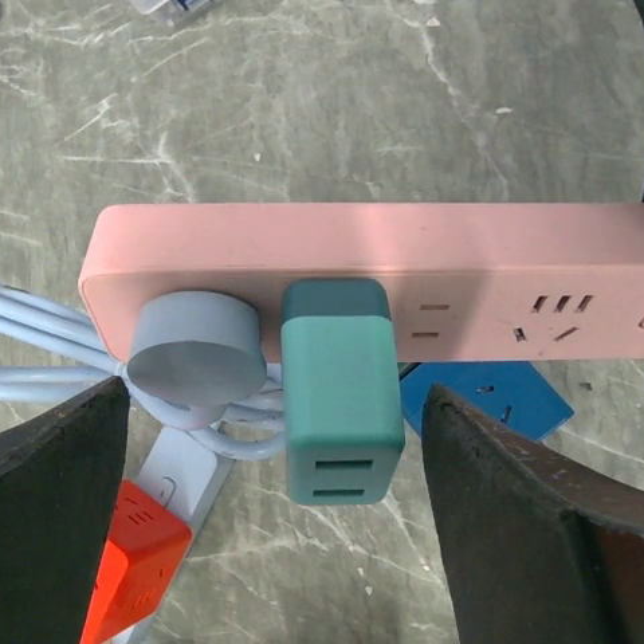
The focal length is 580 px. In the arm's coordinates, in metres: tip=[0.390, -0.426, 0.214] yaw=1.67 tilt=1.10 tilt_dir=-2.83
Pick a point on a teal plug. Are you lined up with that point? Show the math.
Teal plug: at (337, 334)
Where the gripper would land, going straight down: (421, 412)
Offset right in the image ≈ 0.020 m (measured in the arm's xy plane; from this camera angle, the point appears left of the landing spot)
Offset up in the image ≈ 0.013 m
Image right, in the arm's axes = (cos(yaw), sin(yaw)) = (cos(1.67), sin(1.67)) = (-0.099, 0.995)
Image up, in the arm's axes = (-sin(yaw), cos(yaw)) = (-0.995, -0.099)
Move = offset right · image right + offset up · image up = 0.020 · (-0.099, 0.995) + 0.013 · (-0.995, -0.099) = (-0.015, 0.019) m
New position = tip + move = (0.390, -0.426) + (-0.015, 0.019) = (0.375, -0.407) m
Distance to move = √((-0.015)² + 0.019²) = 0.024 m
Lined up (within 0.02 m)? 0.024 ≥ 0.02, so no
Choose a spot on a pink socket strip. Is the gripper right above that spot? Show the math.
Pink socket strip: at (519, 281)
Where the gripper would land, going straight down: (421, 412)
Offset right in the image ≈ 0.060 m
Offset up in the image ≈ 0.029 m
Image right, in the arm's axes = (cos(yaw), sin(yaw)) = (cos(1.67), sin(1.67)) = (-0.099, 0.995)
Image up, in the arm's axes = (-sin(yaw), cos(yaw)) = (-0.995, -0.099)
Move = offset right · image right + offset up · image up = 0.060 · (-0.099, 0.995) + 0.029 · (-0.995, -0.099) = (-0.035, 0.057) m
New position = tip + move = (0.390, -0.426) + (-0.035, 0.057) = (0.355, -0.369) m
Distance to move = √((-0.035)² + 0.057²) = 0.067 m
Lined up (within 0.02 m)? 0.067 ≥ 0.02, so no
